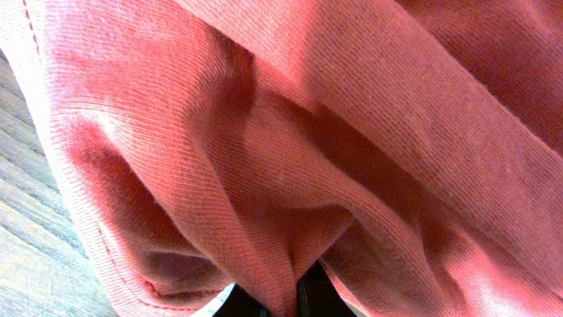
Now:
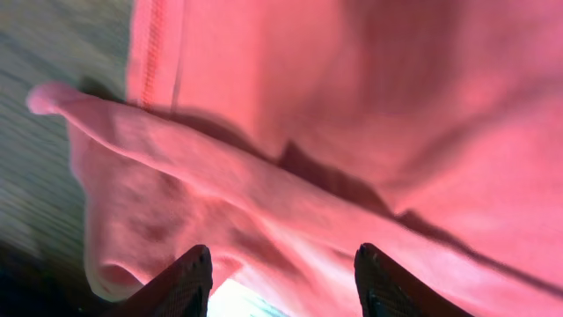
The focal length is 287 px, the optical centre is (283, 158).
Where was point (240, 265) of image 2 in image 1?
out of view
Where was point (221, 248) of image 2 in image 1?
out of view
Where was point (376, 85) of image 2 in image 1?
out of view
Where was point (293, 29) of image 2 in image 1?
out of view
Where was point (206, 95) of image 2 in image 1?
out of view
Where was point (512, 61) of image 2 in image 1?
out of view
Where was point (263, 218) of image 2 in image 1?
out of view
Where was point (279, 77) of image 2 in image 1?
out of view
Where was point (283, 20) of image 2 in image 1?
out of view
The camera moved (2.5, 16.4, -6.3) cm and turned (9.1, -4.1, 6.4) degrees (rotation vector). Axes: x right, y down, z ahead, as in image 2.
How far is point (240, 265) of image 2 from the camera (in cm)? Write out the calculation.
Same point in image 1: out of view, so can't triangulate
Depth by eye ≈ 15.6 cm
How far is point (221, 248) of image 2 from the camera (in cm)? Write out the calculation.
Same point in image 1: out of view, so can't triangulate
Depth by eye ≈ 15.2 cm
